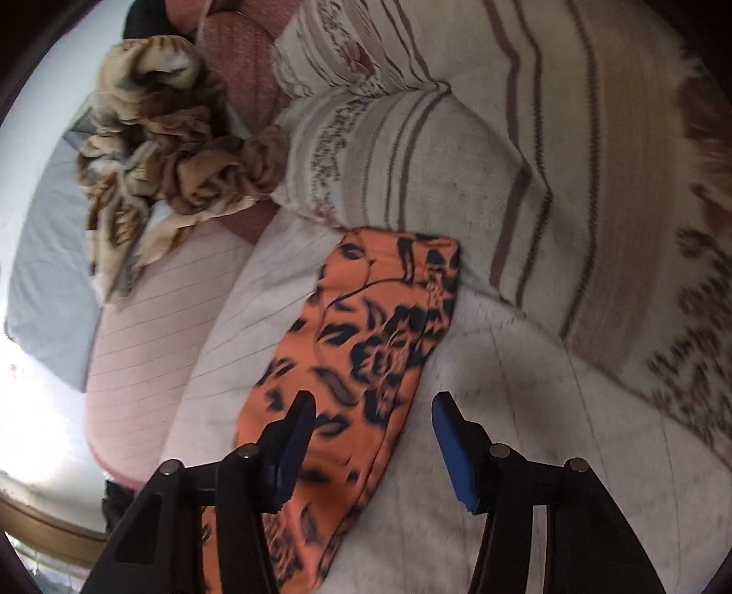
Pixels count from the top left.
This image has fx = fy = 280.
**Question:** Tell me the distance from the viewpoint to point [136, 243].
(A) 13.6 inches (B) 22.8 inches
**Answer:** (A) 13.6 inches

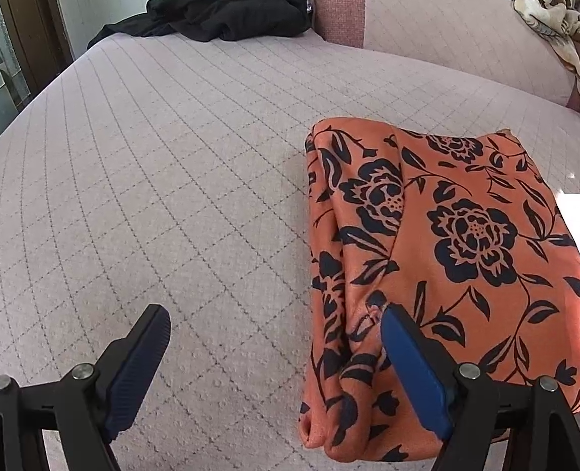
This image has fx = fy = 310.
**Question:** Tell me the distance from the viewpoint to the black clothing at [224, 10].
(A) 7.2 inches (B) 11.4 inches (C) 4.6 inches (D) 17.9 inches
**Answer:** (D) 17.9 inches

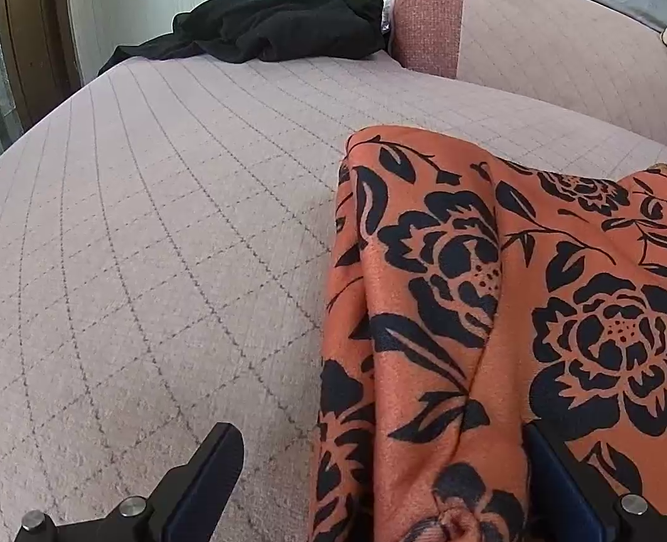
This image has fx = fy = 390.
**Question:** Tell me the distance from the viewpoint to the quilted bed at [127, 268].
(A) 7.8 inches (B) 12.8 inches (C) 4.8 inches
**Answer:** (A) 7.8 inches

